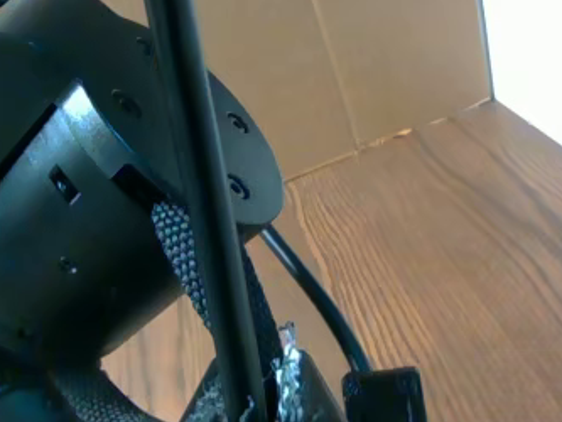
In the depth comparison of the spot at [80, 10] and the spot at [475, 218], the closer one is the spot at [80, 10].
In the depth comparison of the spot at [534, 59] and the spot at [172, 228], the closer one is the spot at [172, 228].
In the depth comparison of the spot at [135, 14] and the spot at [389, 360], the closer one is the spot at [389, 360].
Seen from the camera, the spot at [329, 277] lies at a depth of 68 cm.
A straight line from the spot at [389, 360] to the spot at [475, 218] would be 22 cm long.
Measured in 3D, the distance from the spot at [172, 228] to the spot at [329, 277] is 59 cm.
